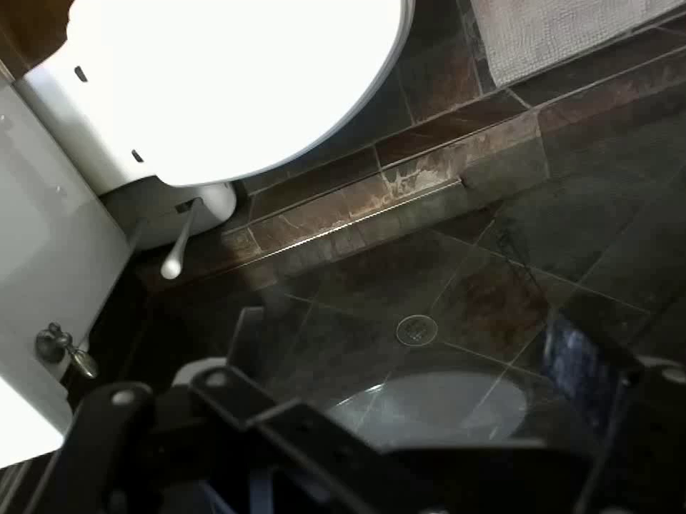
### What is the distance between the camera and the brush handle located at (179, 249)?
90.6 cm

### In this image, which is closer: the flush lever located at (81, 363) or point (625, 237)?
The flush lever located at (81, 363)

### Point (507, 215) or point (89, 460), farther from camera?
Point (507, 215)

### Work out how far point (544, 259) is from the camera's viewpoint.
97.1 cm

